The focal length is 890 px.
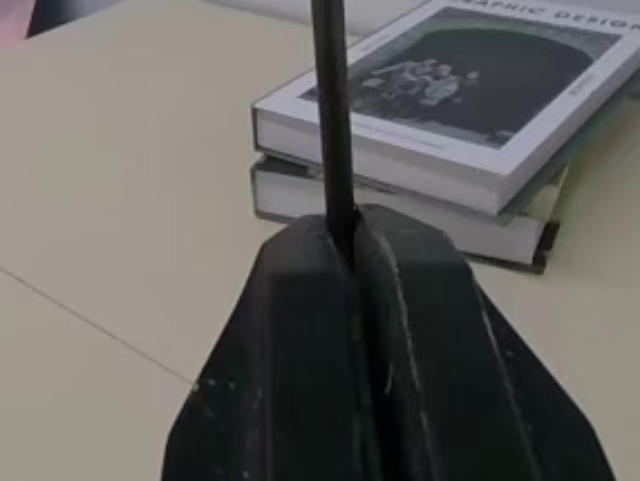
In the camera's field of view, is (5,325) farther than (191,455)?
Yes

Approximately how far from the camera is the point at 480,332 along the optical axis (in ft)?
0.234

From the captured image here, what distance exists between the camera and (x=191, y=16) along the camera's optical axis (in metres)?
0.794

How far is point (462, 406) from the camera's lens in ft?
0.214

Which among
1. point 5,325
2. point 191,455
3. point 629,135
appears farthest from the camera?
point 629,135

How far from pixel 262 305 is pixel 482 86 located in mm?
446

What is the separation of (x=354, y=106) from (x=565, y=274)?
0.463ft

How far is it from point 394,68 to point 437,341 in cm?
47.2

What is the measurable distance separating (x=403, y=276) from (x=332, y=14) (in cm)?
3.1

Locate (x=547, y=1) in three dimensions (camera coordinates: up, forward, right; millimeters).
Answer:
(170, 622, 160)

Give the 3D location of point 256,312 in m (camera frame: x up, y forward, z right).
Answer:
(-0.006, 0.075, -0.005)

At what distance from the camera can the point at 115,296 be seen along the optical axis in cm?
45.5

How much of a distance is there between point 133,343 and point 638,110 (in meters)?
0.378

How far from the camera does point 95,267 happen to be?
47.6cm

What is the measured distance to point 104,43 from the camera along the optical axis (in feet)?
2.464

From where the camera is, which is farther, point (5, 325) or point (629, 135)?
point (629, 135)

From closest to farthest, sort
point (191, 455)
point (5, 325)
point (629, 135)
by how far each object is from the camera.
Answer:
point (191, 455), point (5, 325), point (629, 135)

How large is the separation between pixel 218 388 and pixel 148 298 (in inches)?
15.32

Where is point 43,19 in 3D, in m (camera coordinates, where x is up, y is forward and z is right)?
(0.252, 0.966, -0.315)

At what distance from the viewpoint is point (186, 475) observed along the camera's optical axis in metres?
0.065

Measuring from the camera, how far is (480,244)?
46.1 cm

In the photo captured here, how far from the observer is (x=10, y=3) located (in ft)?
3.166
